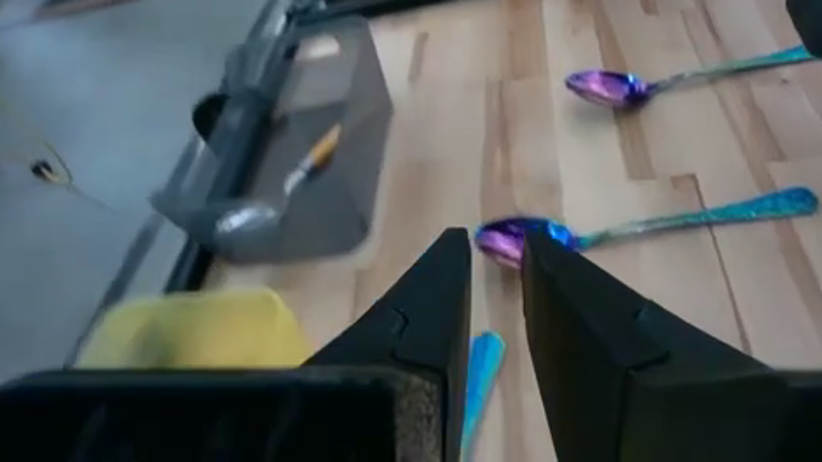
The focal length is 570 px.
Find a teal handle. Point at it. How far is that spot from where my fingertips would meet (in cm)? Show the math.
Where the fingertips would meet: pixel (497, 252), depth ≈ 11.0 cm
Teal handle: pixel (786, 203), depth ≈ 33.6 cm
Ahead = object depth - fingertip depth = 33.6 - 11.0 = 22.6 cm
Right of the fingertips ≈ 19.4 cm
Down from the fingertips ≈ 1.1 cm
Distance = √(ahead² + right² + down²) = √(22.6² + 19.4² + 1.1²) = 29.8 cm
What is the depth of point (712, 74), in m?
0.428
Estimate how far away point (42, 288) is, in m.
1.751
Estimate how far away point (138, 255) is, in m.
1.739
